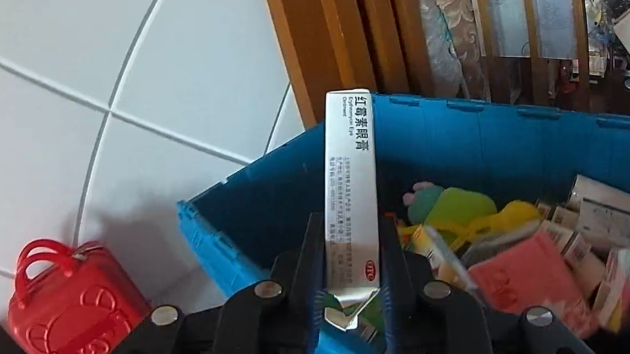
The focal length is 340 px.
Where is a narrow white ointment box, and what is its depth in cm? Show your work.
Position in the image: (351, 173)
Edges: (324, 199), (376, 197)
Apparent size = √((376 - 324)² + (199 - 197)²) = 52 px
True size ≈ 1.6 cm
Depth = focal length · true size / apparent size = 340 · 1.6 / 52 = 10.5 cm
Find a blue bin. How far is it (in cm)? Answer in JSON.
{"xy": [504, 152], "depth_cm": 46.0}
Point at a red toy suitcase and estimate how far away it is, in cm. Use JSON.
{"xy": [81, 306], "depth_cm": 39.7}
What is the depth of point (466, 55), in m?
1.189
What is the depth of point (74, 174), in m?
0.521
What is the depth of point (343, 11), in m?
0.796
